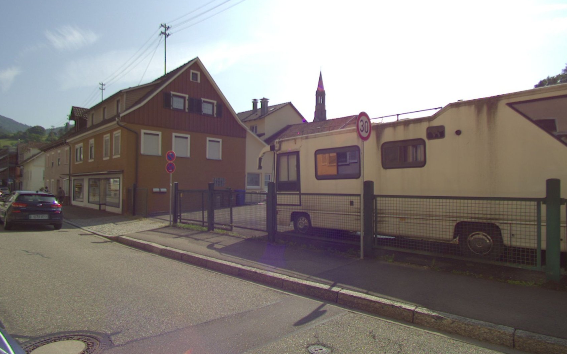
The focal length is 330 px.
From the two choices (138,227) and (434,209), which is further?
(138,227)

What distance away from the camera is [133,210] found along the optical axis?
55.7ft

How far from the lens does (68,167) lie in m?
27.5

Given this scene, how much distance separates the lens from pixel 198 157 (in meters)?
21.3

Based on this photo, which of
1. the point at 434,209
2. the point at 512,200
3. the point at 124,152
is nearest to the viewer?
the point at 512,200

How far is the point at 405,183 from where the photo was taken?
25.0 ft

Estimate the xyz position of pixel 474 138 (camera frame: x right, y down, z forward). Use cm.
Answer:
(373, -72, 665)

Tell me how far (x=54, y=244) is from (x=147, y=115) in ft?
37.6

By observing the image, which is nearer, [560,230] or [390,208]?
[560,230]

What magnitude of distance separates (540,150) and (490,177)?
878 millimetres

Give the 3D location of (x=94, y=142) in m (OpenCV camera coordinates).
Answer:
(-12.92, -2.30, 22.26)

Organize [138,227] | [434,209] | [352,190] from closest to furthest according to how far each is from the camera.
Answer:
[434,209]
[352,190]
[138,227]

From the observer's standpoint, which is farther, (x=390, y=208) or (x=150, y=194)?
(x=150, y=194)

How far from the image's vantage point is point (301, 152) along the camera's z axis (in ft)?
31.5

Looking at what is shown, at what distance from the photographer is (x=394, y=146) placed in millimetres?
7851

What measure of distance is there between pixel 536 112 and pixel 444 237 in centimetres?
277

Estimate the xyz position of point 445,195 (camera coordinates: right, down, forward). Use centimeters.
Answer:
(329, 38, 691)

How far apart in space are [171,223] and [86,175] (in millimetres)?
11692

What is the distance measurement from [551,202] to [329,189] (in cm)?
457

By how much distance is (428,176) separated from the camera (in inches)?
286

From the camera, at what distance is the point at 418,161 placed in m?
7.39

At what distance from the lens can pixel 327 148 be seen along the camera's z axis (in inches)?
354

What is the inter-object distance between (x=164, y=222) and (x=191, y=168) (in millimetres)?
7329
